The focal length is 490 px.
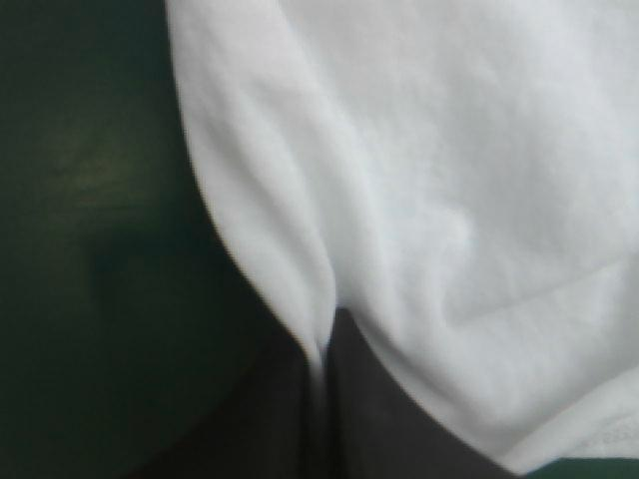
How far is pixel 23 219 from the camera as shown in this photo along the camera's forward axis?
0.10 meters

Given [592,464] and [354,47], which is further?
[592,464]

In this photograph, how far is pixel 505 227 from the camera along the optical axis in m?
0.11

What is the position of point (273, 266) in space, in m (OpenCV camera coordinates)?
(-0.009, 0.011, 0.105)

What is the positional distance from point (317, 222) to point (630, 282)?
0.07 metres

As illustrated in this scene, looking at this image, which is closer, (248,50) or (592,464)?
(248,50)

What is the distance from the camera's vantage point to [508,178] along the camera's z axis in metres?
0.10

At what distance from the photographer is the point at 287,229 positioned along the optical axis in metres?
0.10

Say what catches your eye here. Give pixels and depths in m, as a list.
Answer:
- T-shirt (449, 170): 0.105 m

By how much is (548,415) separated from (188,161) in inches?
4.05

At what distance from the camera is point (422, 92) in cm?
10.0

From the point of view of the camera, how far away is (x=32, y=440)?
0.12m

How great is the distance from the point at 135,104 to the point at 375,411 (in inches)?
2.78

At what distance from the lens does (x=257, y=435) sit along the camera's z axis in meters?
0.07

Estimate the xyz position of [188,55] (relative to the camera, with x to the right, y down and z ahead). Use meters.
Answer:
(-0.024, -0.030, 0.093)

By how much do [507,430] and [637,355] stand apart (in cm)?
3.5

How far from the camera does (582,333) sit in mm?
116
